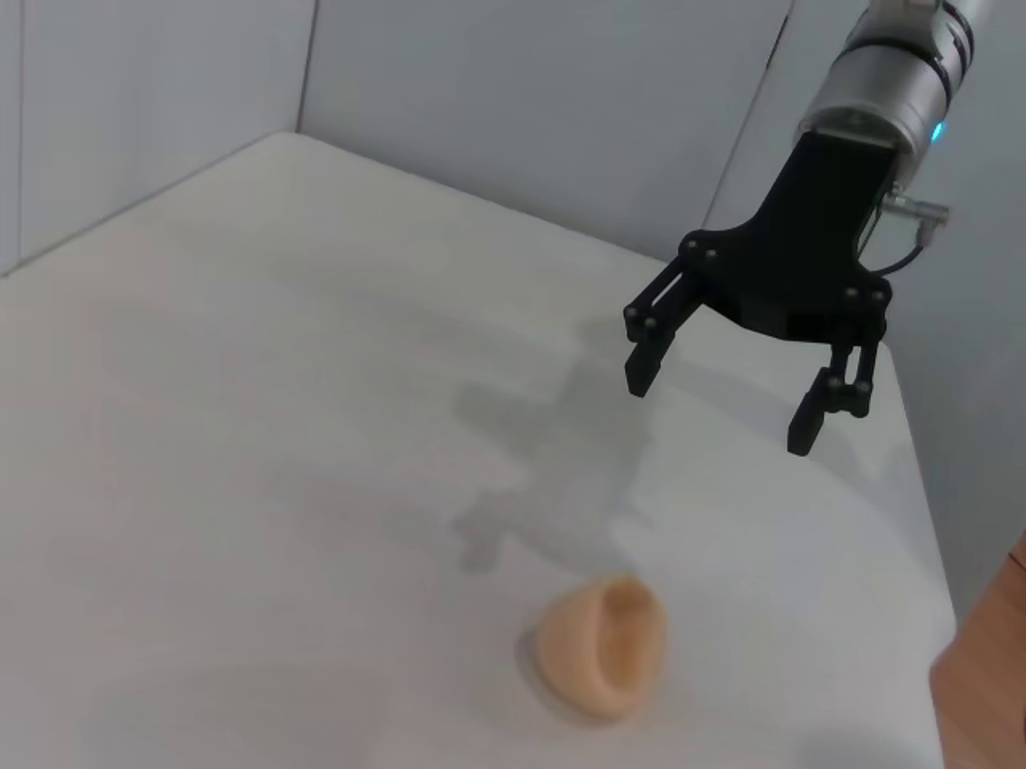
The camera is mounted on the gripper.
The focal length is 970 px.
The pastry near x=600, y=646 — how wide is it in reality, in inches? 2.2 in.
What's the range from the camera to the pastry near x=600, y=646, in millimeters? 441 mm.
